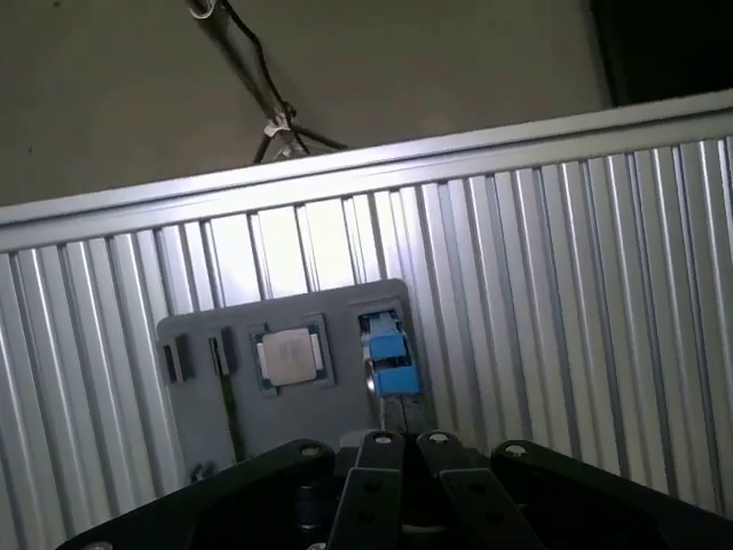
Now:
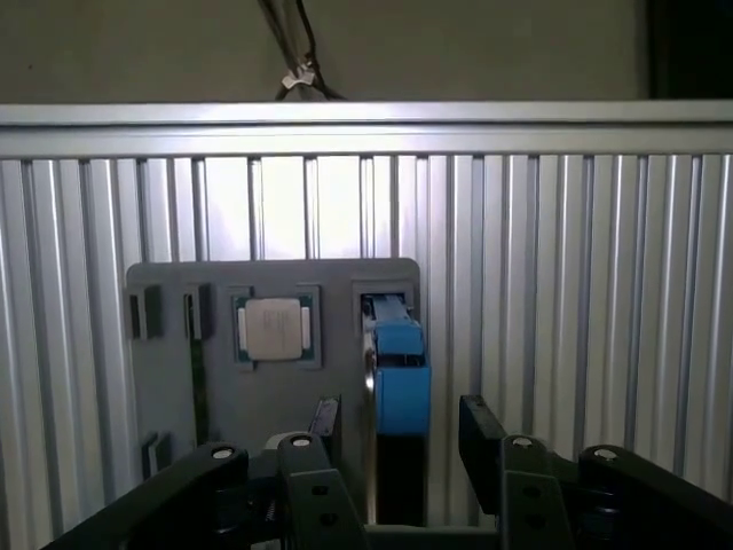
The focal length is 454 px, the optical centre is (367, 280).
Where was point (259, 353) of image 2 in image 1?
[280, 379]
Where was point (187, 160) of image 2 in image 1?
[195, 224]
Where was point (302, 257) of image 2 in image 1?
[305, 291]
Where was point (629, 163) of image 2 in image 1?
[572, 169]
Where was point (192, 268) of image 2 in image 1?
[213, 315]
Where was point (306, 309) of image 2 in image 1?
[314, 336]
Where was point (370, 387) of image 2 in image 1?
[372, 390]
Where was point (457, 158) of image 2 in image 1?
[424, 187]
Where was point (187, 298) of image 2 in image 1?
[212, 341]
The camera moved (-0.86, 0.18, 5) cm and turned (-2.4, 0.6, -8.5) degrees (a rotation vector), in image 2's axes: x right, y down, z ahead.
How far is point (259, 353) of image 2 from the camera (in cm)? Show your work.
Match in image 1: (280, 379)
Lens distortion: small
Corrected for the turn = (280, 379) rotated by (2.4, -0.6, 8.5) degrees = (264, 345)
Parallax in y = 345 − 353 = -8 px, too small to triangulate
Estimated depth ≈ 31.1 cm
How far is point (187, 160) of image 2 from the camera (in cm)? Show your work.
Match in image 1: (195, 224)
Lens distortion: small
Corrected for the turn = (195, 224) rotated by (2.4, -0.6, 8.5) degrees = (200, 179)
Parallax in y = 179 − 160 = 19 px
Pixels from centre = 179 − 280 = -101 px
Depth = (focal length × move down − pixels from centre × move ahead) / parallax = (454 × 0.18 − (-101) × 5) / 19 = (81.72 − (-505)) / 19 = 586.72 / 19 = 30.9 cm
